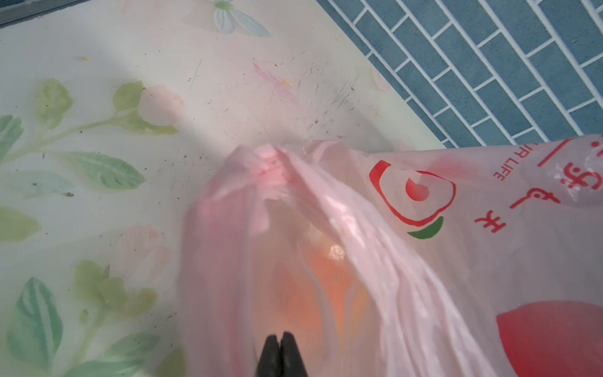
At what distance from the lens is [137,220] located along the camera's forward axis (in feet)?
0.651

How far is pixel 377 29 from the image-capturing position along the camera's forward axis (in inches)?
21.51

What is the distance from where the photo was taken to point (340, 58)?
0.490 meters

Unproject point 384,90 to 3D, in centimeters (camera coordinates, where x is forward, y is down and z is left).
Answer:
(54.5, -18.0, -16.1)

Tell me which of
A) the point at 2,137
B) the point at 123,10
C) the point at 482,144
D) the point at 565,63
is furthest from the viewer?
the point at 482,144

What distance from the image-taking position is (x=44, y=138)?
181 millimetres

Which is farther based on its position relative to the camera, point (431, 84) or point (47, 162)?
point (431, 84)

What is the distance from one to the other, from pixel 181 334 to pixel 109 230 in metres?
0.090

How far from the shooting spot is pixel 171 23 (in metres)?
0.293

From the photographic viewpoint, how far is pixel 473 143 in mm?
618

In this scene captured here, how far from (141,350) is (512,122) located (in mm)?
692

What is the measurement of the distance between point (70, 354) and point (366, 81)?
529 mm

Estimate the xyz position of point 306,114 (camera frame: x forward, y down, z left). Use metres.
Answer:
(0.372, -0.094, -0.005)

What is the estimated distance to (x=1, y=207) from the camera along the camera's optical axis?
154 mm

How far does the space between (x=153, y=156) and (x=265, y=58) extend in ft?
0.706

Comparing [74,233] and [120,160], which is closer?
[74,233]

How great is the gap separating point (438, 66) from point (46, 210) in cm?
63.0

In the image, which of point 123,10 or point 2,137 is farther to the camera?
point 123,10

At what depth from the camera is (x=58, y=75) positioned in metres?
0.203

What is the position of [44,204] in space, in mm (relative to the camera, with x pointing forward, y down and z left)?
(168, 10, 178)

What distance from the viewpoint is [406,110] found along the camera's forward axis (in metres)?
0.569

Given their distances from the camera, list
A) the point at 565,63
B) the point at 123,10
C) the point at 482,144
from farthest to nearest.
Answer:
the point at 482,144 → the point at 565,63 → the point at 123,10

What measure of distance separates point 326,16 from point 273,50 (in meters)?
0.206
